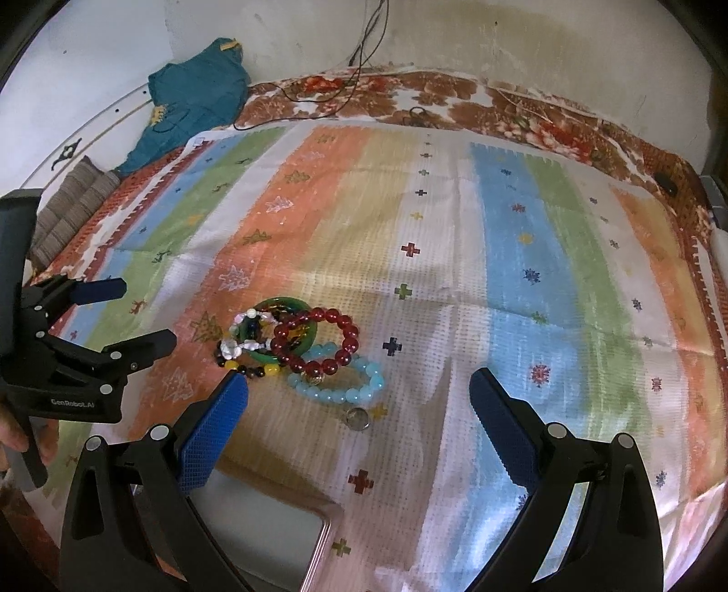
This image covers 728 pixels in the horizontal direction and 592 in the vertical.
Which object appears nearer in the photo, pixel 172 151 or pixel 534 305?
pixel 534 305

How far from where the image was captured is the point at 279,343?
22.6cm

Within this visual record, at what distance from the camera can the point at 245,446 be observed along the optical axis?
7.68 inches

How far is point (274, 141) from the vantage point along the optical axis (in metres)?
0.489

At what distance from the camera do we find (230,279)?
296mm

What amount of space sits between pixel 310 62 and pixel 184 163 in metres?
0.534

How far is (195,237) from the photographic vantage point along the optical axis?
34.0 centimetres

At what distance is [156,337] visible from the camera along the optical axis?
0.133 m

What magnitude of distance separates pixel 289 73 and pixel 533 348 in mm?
1033

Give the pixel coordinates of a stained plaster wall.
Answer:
[501,50]

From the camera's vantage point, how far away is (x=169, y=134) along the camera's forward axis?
0.564m

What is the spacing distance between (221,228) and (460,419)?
1.201 feet

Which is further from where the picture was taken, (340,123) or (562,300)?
(340,123)

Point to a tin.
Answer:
[269,538]

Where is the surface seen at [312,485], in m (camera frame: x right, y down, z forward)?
(-0.039, 0.144, 0.178)

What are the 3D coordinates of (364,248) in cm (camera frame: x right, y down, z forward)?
(0.1, -5.4, 30.3)

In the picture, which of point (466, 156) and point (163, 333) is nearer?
point (163, 333)

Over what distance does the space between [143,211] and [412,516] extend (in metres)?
0.647

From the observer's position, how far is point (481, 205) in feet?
1.119
